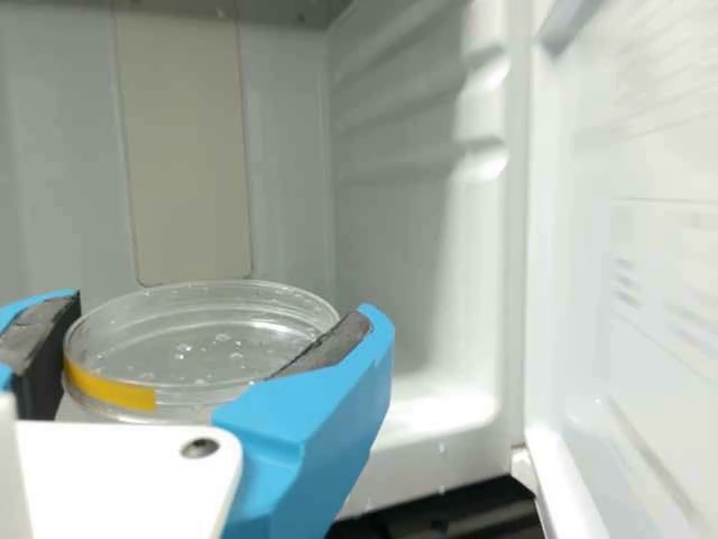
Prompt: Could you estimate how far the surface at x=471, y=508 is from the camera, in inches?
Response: 10.2

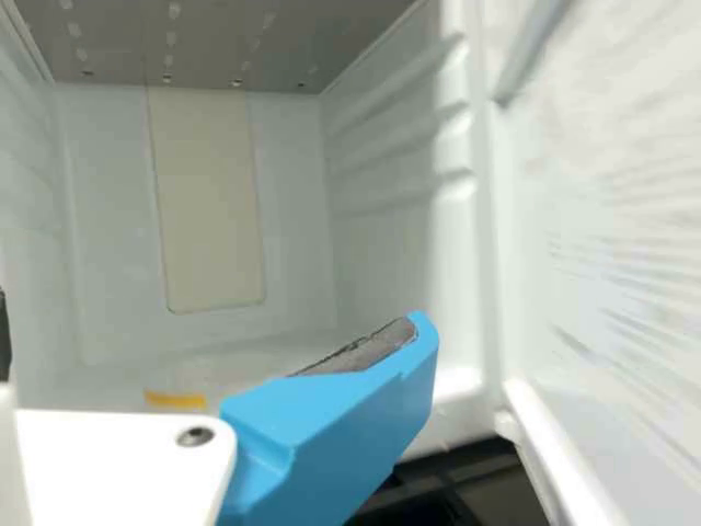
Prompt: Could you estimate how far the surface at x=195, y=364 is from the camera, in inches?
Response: 17.5

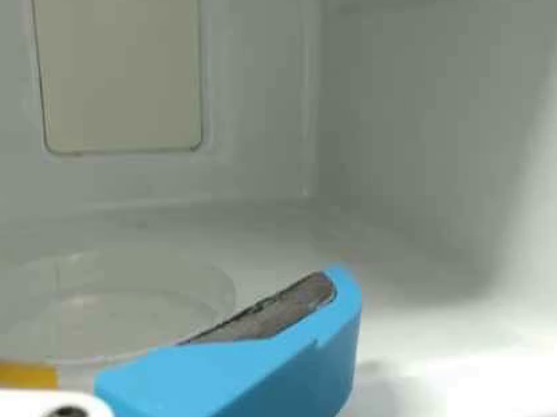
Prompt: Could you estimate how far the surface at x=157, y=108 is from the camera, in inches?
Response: 15.0

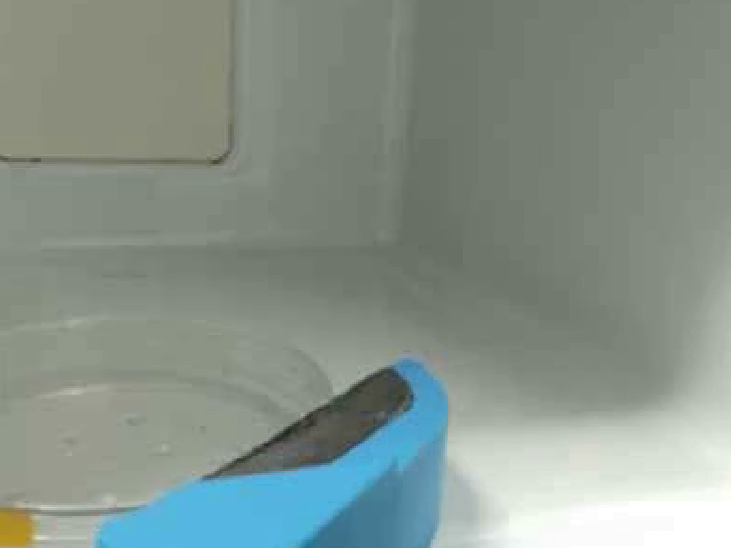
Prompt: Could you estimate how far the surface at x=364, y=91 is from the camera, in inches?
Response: 14.6

